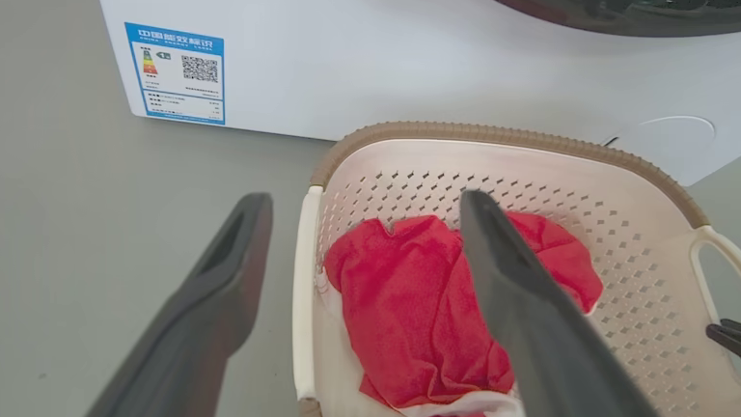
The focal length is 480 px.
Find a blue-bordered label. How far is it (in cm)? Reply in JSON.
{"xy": [176, 56], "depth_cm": 36.2}
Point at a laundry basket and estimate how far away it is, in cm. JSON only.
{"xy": [395, 175], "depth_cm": 36.4}
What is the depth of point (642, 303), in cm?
37.3
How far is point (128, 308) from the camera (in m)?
0.362
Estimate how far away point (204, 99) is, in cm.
40.4
